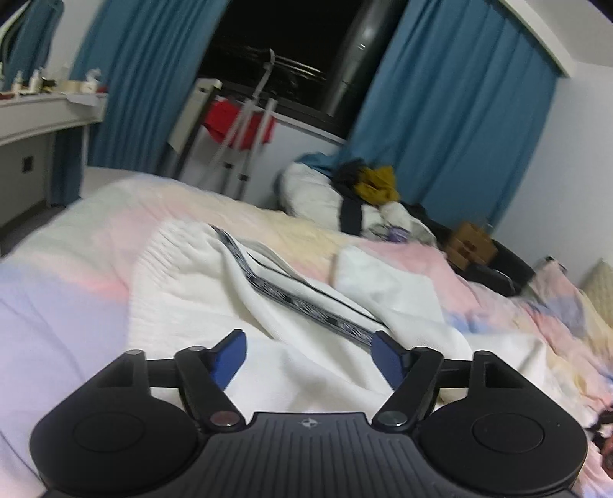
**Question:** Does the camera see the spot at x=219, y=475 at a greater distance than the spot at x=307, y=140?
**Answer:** No.

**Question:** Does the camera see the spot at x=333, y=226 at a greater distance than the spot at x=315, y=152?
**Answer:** No.

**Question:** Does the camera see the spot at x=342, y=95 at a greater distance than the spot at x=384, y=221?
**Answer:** Yes.

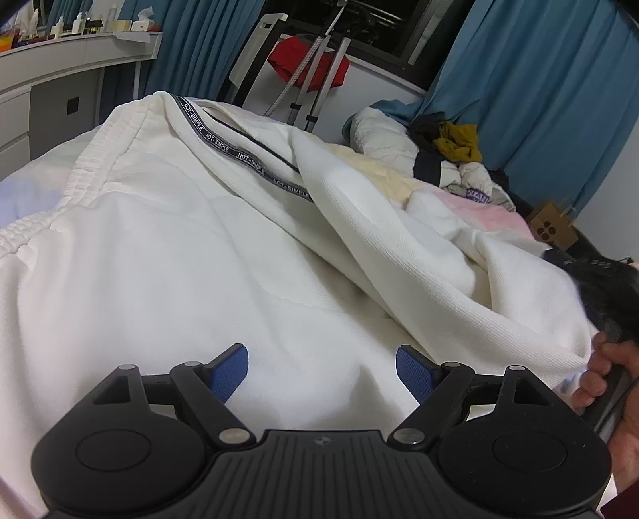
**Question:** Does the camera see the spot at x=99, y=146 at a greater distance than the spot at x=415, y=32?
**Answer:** No.

